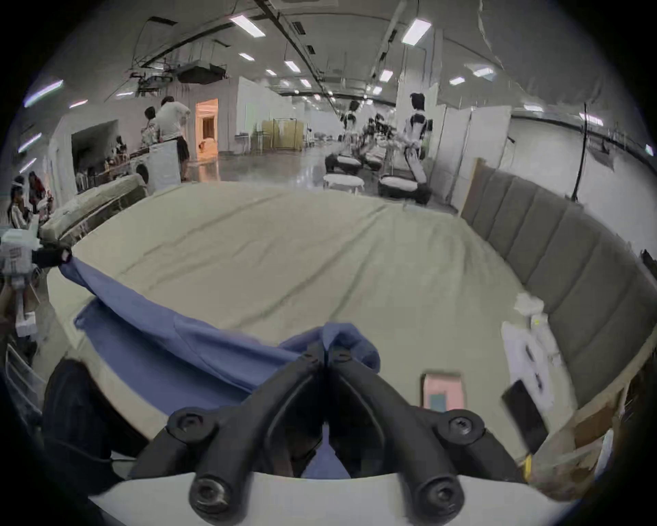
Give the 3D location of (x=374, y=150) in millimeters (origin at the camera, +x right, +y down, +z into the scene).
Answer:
(1148, -2831, 4253)

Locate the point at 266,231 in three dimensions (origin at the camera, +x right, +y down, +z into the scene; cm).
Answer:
(-18.7, -9.5, 55.8)

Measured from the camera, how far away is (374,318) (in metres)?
0.34

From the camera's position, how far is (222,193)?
840 millimetres

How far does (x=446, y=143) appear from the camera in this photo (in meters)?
2.74

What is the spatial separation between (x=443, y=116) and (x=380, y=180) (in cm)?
251.6

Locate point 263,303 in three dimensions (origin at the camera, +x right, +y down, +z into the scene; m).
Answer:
(-0.120, 0.074, 0.343)

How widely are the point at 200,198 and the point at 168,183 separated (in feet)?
7.45

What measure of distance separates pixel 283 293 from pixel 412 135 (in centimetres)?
238.6

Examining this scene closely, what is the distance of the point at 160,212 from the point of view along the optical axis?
25.71 inches

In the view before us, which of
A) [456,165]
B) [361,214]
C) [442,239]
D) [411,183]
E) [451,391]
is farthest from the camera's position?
[456,165]

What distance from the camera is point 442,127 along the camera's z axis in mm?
2813

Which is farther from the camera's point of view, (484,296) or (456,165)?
(456,165)

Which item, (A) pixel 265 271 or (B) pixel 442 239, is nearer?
(A) pixel 265 271

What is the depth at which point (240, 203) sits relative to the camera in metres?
0.74

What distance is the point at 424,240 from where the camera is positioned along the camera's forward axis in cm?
62.1

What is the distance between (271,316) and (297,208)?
20.33 inches

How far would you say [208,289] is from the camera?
1.140 ft

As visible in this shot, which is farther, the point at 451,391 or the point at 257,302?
the point at 257,302

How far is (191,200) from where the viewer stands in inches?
29.97

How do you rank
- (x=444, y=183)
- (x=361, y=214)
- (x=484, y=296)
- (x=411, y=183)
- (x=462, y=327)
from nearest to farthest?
1. (x=462, y=327)
2. (x=484, y=296)
3. (x=361, y=214)
4. (x=411, y=183)
5. (x=444, y=183)

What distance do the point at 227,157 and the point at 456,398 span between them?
7441 millimetres

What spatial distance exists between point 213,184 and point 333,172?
2958 millimetres
